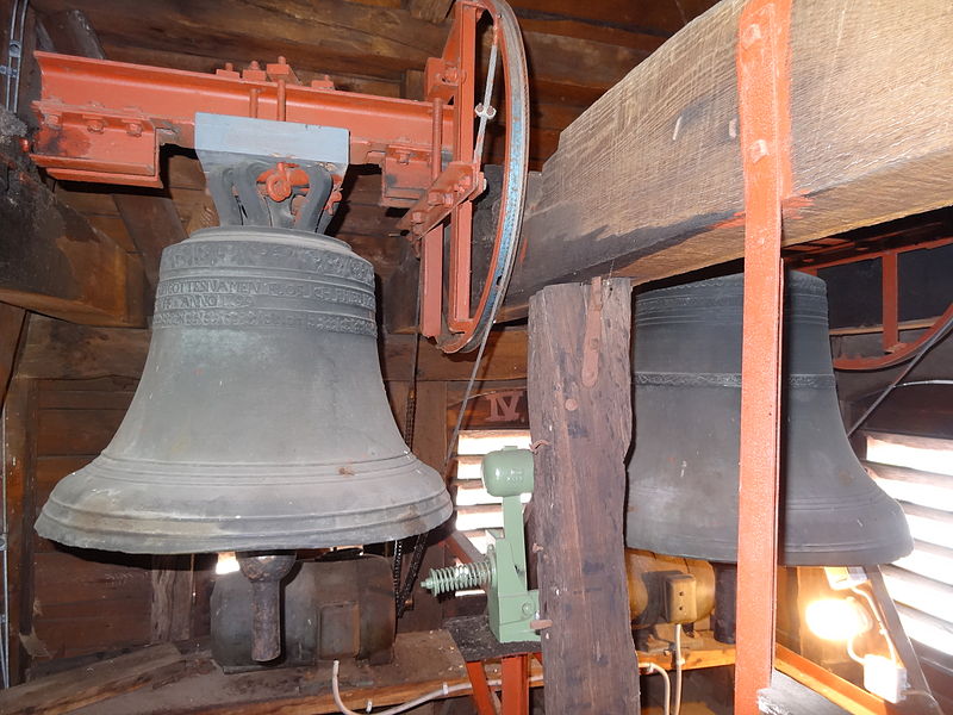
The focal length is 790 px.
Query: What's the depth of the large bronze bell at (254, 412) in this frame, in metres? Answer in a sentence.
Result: The large bronze bell at (254, 412) has a depth from the camera of 1.84 meters.
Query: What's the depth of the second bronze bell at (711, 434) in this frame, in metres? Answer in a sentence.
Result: The second bronze bell at (711, 434) has a depth from the camera of 2.25 meters.
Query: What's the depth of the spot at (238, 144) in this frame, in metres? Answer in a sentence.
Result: The spot at (238, 144) has a depth from the camera of 1.98 meters.
